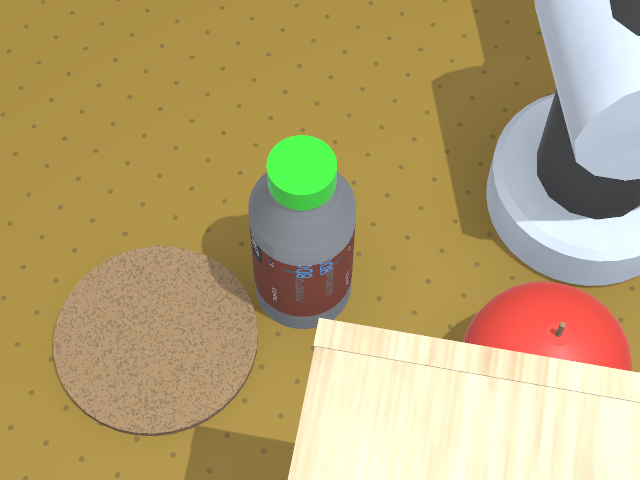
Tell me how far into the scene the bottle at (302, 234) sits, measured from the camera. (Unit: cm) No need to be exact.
53 centimeters
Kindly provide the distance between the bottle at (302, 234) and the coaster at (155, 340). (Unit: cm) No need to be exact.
11 centimeters
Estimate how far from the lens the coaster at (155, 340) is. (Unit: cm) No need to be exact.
60 centimeters
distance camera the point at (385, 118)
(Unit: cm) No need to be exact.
67 centimeters
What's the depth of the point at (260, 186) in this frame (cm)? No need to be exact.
54 centimeters
